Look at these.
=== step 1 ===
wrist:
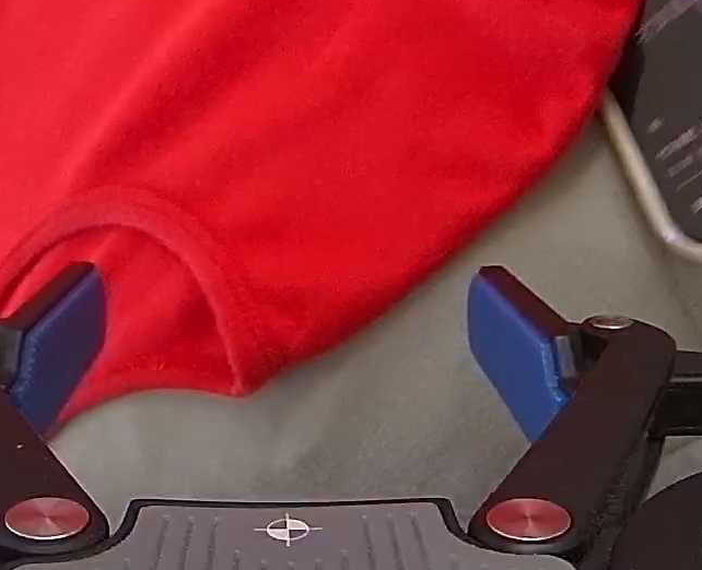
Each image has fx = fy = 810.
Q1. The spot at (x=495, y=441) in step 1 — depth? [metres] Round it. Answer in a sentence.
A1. The scene depth at the spot at (x=495, y=441) in step 1 is 0.20 metres.

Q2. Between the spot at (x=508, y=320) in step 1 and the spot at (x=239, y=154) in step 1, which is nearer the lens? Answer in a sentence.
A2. Between the spot at (x=239, y=154) in step 1 and the spot at (x=508, y=320) in step 1, the one more in the foreground is the spot at (x=508, y=320) in step 1.

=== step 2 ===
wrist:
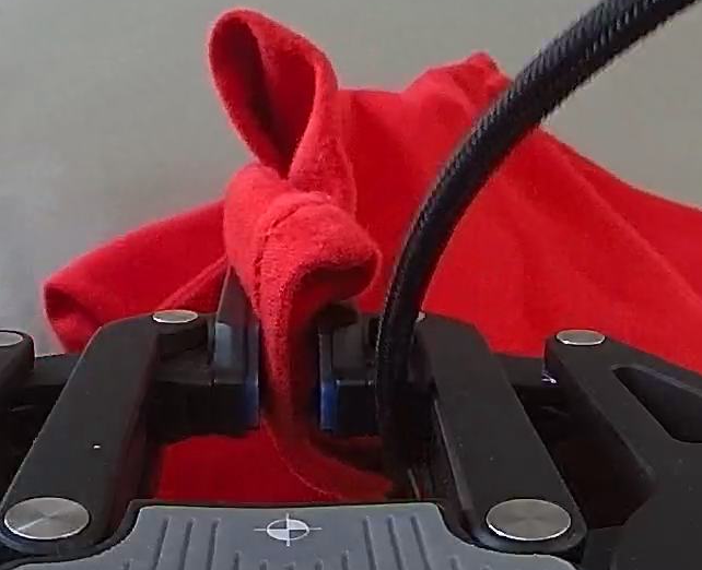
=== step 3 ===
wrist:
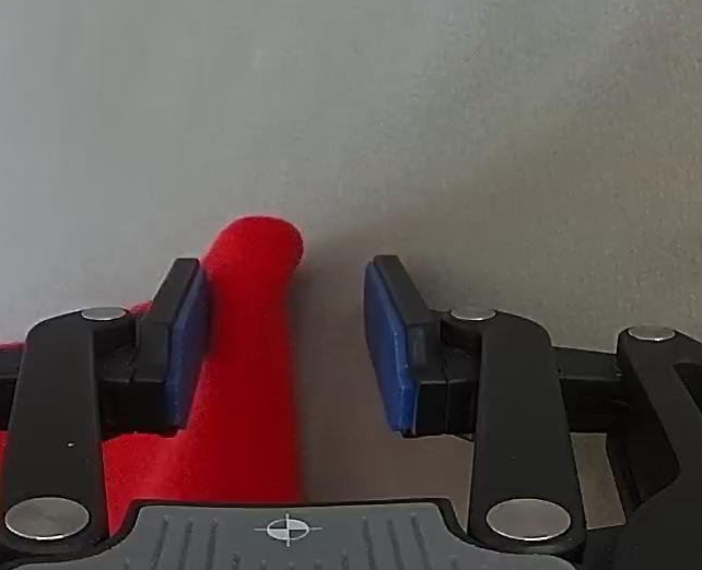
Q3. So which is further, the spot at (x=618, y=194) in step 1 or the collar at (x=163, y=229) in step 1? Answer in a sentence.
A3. Comparing how far the spot at (x=618, y=194) in step 1 and the collar at (x=163, y=229) in step 1 are from the camera, the farther is the collar at (x=163, y=229) in step 1.

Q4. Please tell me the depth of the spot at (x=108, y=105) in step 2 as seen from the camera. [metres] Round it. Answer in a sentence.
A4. The spot at (x=108, y=105) in step 2 lies at roughly 0.31 metres from the camera.

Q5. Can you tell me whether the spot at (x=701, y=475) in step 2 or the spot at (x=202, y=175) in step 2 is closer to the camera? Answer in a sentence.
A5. Comparing how far the spot at (x=701, y=475) in step 2 and the spot at (x=202, y=175) in step 2 are from the camera, the nearer is the spot at (x=701, y=475) in step 2.

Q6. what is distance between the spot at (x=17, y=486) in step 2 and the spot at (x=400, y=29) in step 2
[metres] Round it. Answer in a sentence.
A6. The distance of the spot at (x=17, y=486) in step 2 from the spot at (x=400, y=29) in step 2 is about 0.37 metres.

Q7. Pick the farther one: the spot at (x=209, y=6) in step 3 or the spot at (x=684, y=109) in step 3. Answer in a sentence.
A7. Of the spot at (x=209, y=6) in step 3 and the spot at (x=684, y=109) in step 3, the camera is farther from the spot at (x=209, y=6) in step 3.

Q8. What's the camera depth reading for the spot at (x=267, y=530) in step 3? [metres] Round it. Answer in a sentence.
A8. The distance from the camera to the spot at (x=267, y=530) in step 3 is 0.06 metres.

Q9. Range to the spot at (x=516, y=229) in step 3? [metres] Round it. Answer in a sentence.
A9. The depth of the spot at (x=516, y=229) in step 3 is 0.15 metres.

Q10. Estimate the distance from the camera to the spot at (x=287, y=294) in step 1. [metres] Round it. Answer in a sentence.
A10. The z-distance from the camera to the spot at (x=287, y=294) in step 1 is 0.22 metres.

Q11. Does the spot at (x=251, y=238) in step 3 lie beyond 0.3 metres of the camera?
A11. No.

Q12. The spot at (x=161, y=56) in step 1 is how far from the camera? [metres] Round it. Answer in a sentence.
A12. Looking through the camera, the spot at (x=161, y=56) in step 1 is about 0.25 metres away.

